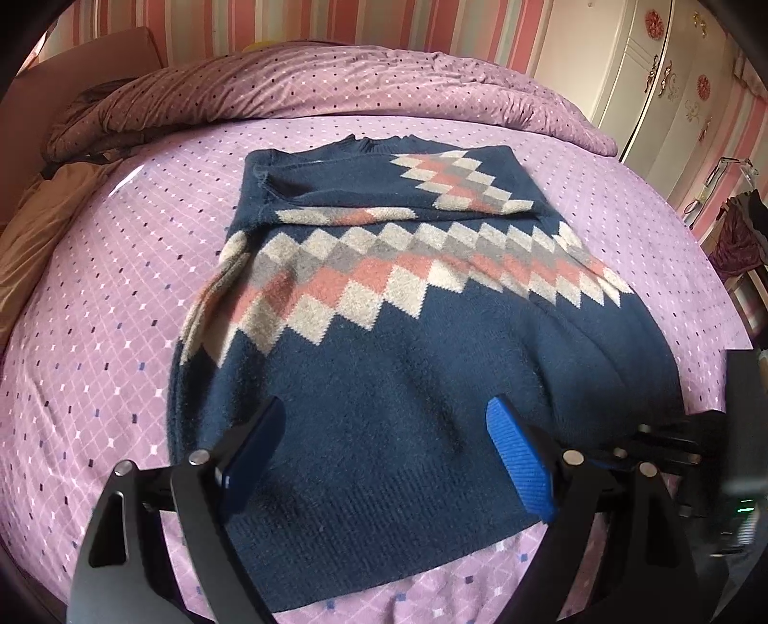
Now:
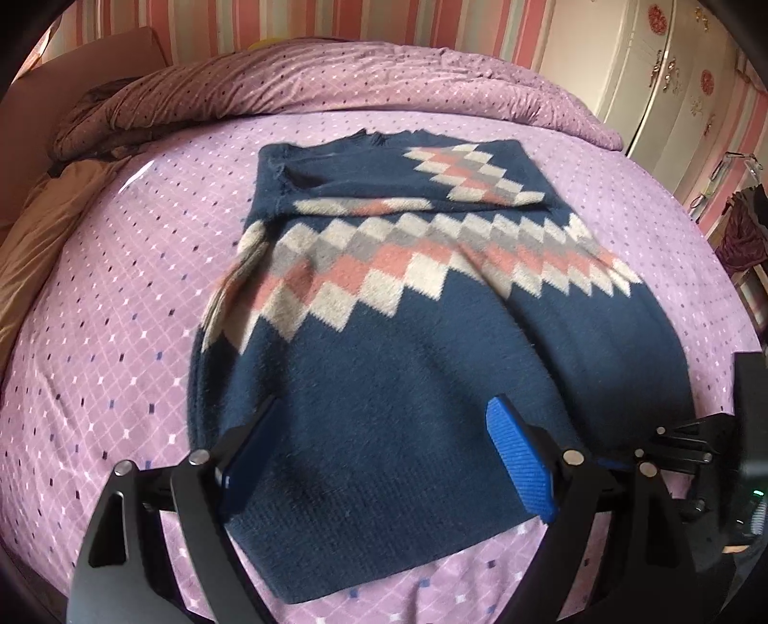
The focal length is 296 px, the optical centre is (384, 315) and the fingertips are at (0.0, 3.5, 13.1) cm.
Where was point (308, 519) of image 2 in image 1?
[282, 533]
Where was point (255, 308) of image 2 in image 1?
[233, 320]
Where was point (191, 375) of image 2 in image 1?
[171, 388]
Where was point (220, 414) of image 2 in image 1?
[197, 427]
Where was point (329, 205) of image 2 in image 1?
[311, 214]
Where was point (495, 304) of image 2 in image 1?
[478, 317]
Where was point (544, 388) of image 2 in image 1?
[530, 399]
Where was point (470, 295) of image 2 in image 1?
[451, 309]
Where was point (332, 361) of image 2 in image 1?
[308, 376]
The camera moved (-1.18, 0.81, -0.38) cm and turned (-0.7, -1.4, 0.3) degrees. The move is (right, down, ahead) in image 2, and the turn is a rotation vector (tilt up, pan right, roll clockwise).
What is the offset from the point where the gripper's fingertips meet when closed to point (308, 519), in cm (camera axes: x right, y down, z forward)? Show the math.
Same point in image 1: (282, 533)
Lens distortion: too large to triangulate
Depth by eye ≈ 14.3 cm
Right of the camera ≈ -4.6 cm
Down from the camera ≈ 12.3 cm
Offset = (right, down, depth) - fingertips = (-4.6, 12.3, 14.3) - (0.0, 3.5, 13.1) = (-4.6, 8.8, 1.2) cm
Between the fingers? no
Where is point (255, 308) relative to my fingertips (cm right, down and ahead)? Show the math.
Same point in image 1: (233, 320)
Lens distortion: too large to triangulate
Depth by eye ≈ 23.0 cm
Right of the camera ≈ -10.8 cm
Down from the camera ≈ -0.6 cm
Offset = (right, down, depth) - fingertips = (-10.8, -0.6, 23.0) - (0.0, 3.5, 13.1) = (-10.8, -4.1, 9.9) cm
Between the fingers? no
